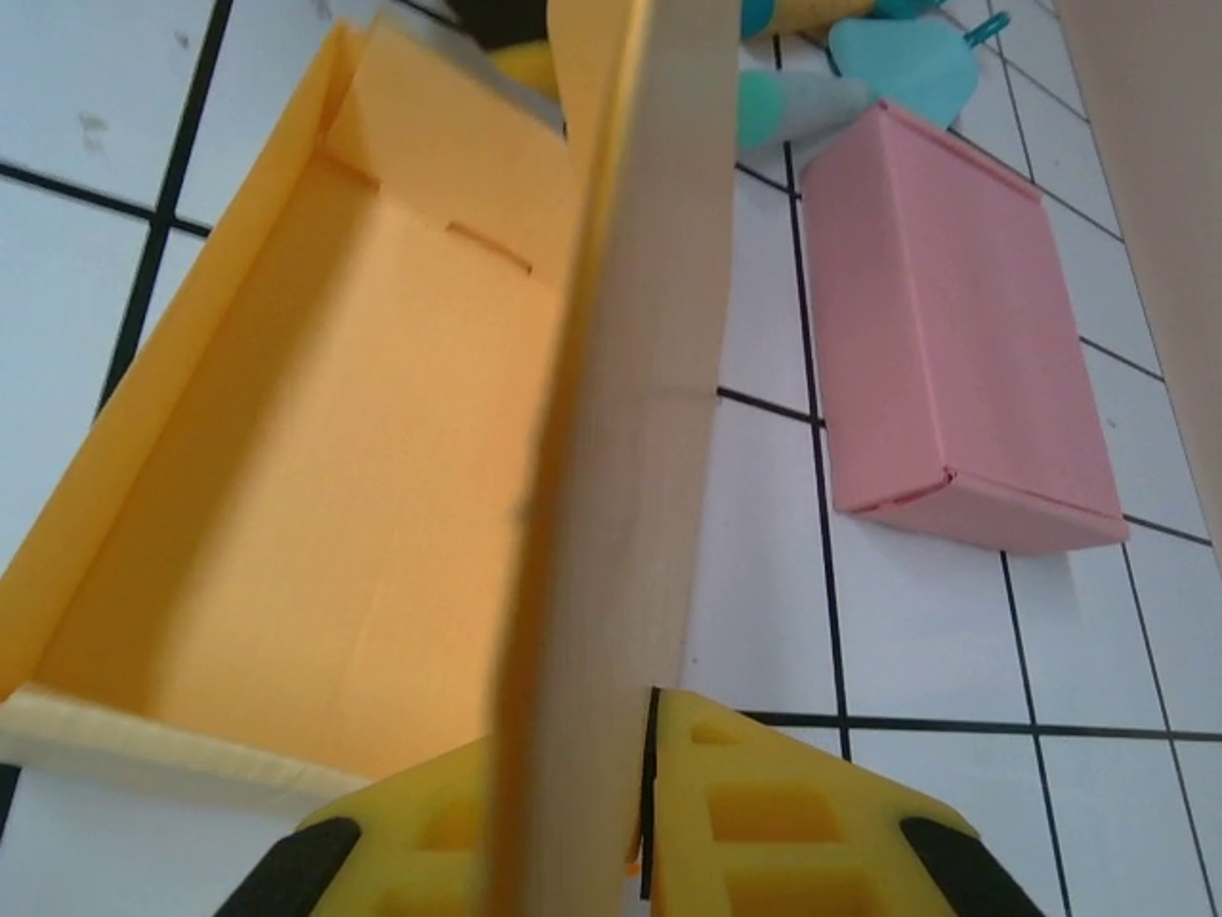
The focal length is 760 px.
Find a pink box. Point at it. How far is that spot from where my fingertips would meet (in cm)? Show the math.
Where the fingertips would meet: pixel (627, 745), depth ≈ 9.3 cm
Pink box: pixel (965, 438), depth ≈ 23.3 cm
Ahead = object depth − fingertip depth = 23.3 − 9.3 = 14.0 cm
Right of the fingertips ≈ 10.8 cm
Down from the fingertips ≈ -4.3 cm
Straight-line distance = √(ahead² + right² + down²) = √(14.0² + 10.8² + (-4.3)²) = 18.2 cm
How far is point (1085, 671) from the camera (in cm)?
30.4
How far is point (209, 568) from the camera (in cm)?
14.5
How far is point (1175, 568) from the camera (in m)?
0.373
